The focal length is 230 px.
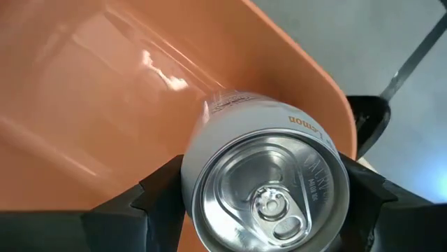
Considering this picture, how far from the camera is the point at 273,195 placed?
7.8 centimetres

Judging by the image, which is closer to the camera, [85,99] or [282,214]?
[282,214]

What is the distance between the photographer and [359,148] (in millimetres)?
228

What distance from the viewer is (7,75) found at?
188mm

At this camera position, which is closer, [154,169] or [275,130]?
[275,130]

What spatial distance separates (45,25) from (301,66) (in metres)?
0.21

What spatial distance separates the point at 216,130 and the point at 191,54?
0.15m

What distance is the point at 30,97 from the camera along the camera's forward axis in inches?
7.65

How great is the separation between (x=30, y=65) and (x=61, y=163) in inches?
3.44

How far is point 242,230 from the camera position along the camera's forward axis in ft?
0.27

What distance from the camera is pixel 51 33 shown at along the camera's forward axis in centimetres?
19.1

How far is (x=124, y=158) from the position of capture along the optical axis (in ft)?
0.71

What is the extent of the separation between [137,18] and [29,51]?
0.305 feet

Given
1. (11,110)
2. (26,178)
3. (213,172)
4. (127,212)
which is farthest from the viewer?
(11,110)

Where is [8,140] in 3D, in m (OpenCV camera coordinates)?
(-0.182, 0.011, 0.188)

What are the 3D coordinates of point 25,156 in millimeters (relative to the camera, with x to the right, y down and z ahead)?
(-166, 24, 186)

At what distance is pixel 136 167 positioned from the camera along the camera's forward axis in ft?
0.72

